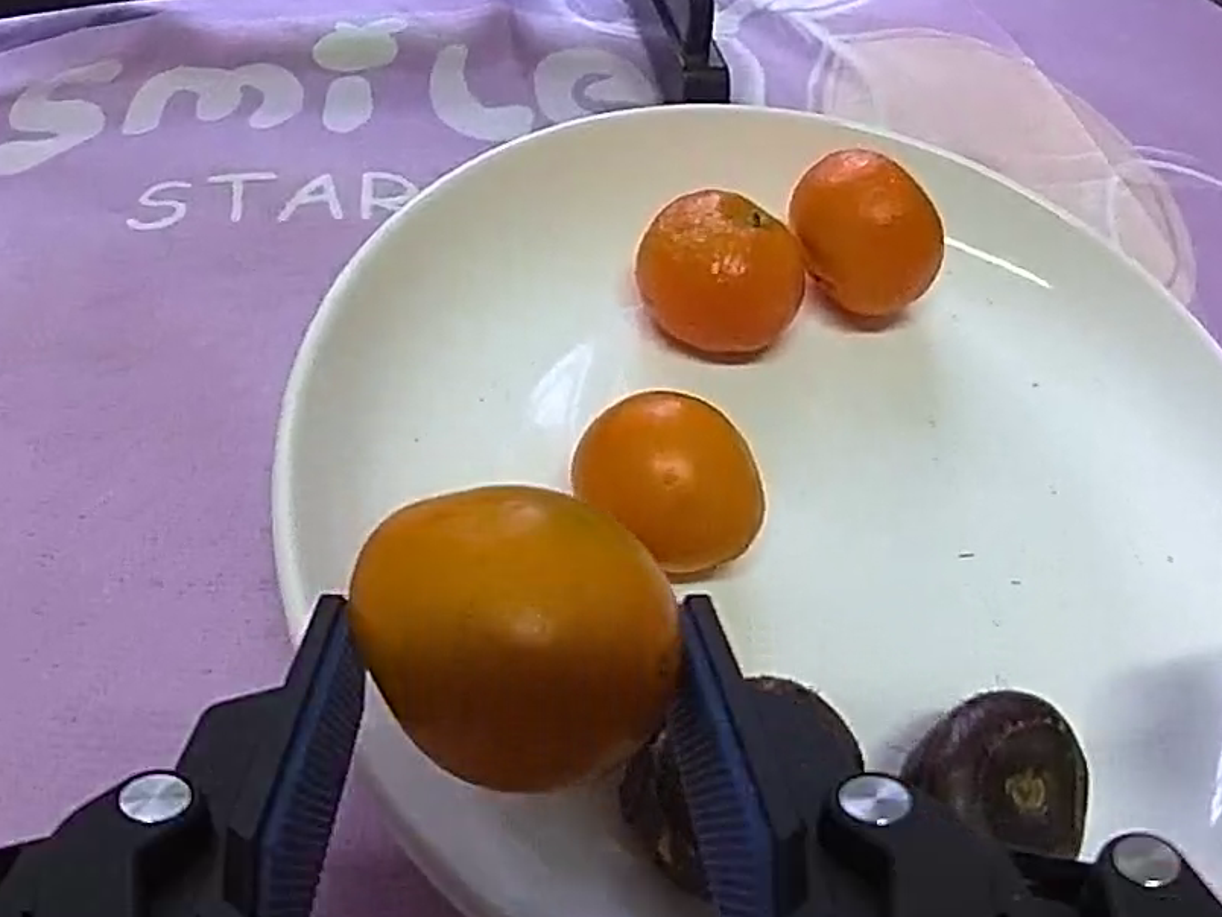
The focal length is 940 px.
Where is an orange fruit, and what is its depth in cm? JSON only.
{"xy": [511, 616], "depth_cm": 9.6}
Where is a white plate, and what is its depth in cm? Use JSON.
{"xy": [1026, 485], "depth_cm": 21.3}
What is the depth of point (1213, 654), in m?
0.175
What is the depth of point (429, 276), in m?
0.220
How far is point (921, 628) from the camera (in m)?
0.187
